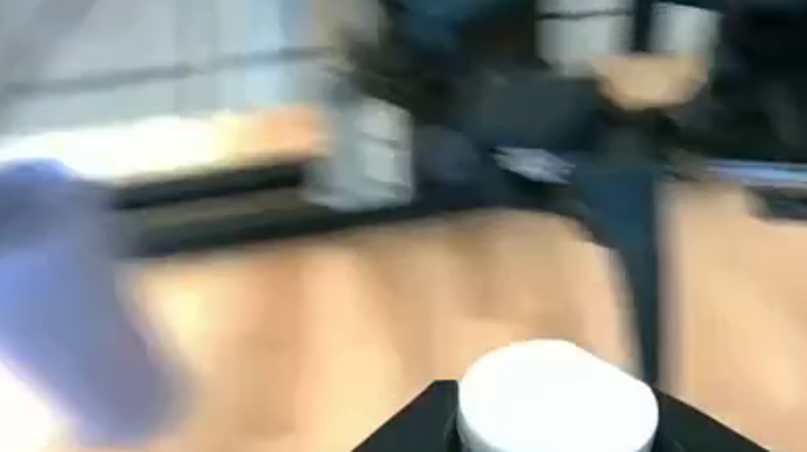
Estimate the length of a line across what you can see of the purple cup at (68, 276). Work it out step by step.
Actual size ≈ 6.7 cm
Endpoints: (5, 357), (108, 226)
Apparent size = √((108 - 5)² + (357 - 226)²) = 167 px
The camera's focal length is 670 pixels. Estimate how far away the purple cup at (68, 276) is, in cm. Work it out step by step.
Depth = focal length · actual size / apparent size = 670 · 6.7 / 167 = 26.9 cm
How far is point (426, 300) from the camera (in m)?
0.390
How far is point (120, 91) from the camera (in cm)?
241.7
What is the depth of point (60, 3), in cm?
303.0
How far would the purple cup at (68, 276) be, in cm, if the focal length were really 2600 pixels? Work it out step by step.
Depth = focal length · actual size / apparent size = 2600 · 6.7 / 167 = 104.3 cm
